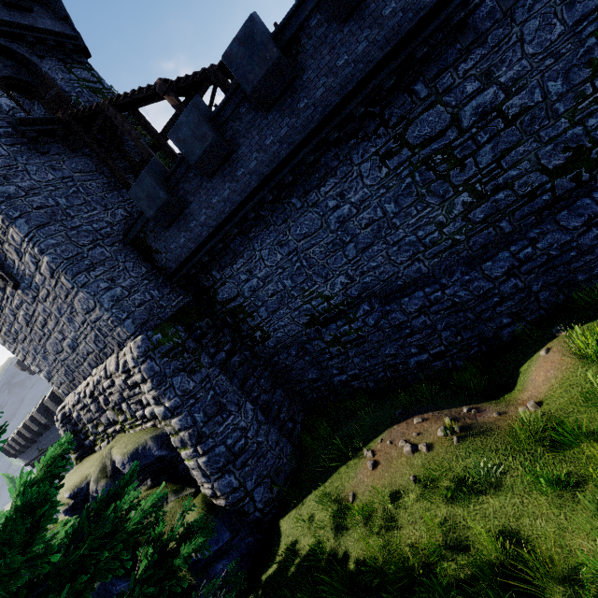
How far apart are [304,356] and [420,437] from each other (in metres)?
6.69

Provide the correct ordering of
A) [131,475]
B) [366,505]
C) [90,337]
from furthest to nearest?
[90,337] → [366,505] → [131,475]

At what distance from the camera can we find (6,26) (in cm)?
1332

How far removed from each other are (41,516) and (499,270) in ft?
39.8

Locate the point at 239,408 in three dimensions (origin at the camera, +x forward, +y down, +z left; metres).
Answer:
(11.58, 4.25, 2.30)

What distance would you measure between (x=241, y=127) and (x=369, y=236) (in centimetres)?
571

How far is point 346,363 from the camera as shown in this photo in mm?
13172

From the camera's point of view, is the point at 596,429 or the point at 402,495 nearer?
the point at 596,429

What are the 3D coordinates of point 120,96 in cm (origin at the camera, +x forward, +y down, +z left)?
(1223, -828, 732)

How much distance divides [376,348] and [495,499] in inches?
260

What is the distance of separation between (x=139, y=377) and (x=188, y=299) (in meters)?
4.12

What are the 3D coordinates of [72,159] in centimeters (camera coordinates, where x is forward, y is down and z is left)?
(1310, -612, 993)

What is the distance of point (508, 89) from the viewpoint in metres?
8.16

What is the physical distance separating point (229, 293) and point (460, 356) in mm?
9889

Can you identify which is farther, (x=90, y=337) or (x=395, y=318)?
(x=90, y=337)

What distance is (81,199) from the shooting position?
1255 cm

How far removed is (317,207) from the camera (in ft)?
35.9

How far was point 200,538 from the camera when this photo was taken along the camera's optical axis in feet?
19.0

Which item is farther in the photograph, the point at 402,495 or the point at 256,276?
the point at 256,276

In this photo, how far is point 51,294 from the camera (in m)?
12.0

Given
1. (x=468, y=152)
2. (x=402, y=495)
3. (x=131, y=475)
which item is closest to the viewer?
(x=131, y=475)

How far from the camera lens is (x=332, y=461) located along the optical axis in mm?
10188

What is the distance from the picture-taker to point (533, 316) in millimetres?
9883
